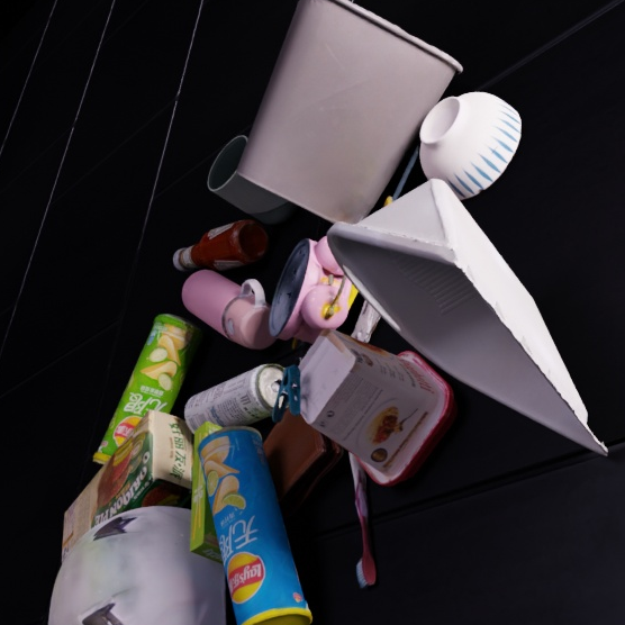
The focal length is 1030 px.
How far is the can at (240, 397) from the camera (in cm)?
121.1
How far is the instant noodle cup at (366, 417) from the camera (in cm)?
96.7
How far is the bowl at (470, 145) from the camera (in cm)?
109.5
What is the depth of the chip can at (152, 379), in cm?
138.1
